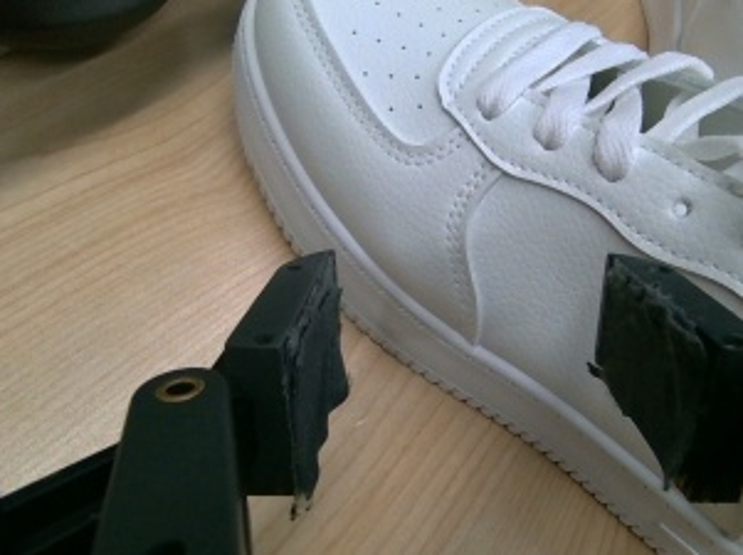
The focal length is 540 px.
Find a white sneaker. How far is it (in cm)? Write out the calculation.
Pixel: (445, 166)
Opposite edges: (459, 395), (706, 69)
Size in the image = √((706 - 459)² + (395 - 69)²) = 409 px
Actual size ≈ 10.9 cm
Depth = focal length × actual size / size in the image = 540 × 10.9 / 409 = 14.4 cm
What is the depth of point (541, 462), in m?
0.169
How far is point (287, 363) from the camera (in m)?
0.074
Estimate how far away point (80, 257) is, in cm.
15.2
